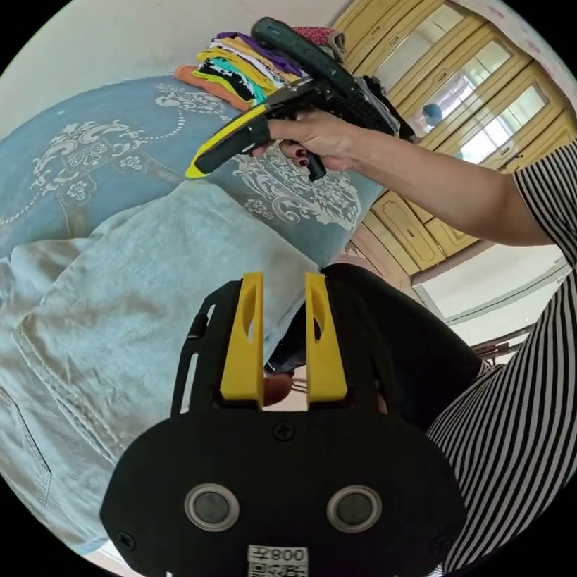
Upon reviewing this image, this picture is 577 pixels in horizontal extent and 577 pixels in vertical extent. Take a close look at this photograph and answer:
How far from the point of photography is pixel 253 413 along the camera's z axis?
0.172 ft

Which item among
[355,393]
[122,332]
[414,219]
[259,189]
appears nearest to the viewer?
[355,393]

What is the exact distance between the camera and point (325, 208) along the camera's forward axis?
518 millimetres

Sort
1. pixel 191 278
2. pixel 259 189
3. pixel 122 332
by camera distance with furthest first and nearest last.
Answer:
pixel 259 189 → pixel 191 278 → pixel 122 332

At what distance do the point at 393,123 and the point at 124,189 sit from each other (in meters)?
1.150

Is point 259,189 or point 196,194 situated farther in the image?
point 259,189

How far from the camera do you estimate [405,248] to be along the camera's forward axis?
1839 millimetres

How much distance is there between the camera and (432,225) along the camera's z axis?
150.9 cm

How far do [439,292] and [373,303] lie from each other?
213.3cm

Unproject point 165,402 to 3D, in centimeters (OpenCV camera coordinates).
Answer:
(-14.7, 13.9, 18.8)

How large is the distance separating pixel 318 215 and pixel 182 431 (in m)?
0.515

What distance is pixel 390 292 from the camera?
0.332m

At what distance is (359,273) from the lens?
1.175 ft

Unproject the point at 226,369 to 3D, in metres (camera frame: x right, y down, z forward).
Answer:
(-0.024, 0.031, 0.070)

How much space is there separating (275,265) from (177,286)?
163 mm

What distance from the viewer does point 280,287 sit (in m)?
0.321

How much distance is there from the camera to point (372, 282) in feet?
1.130

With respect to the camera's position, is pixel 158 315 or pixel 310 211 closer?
pixel 158 315

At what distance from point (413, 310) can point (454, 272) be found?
190.5 centimetres

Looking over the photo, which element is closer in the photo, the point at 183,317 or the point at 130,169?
the point at 183,317

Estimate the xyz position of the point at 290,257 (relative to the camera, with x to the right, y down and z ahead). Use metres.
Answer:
(0.004, -0.056, 0.353)

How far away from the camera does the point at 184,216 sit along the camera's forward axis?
28.1 cm

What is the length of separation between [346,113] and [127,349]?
1265 mm
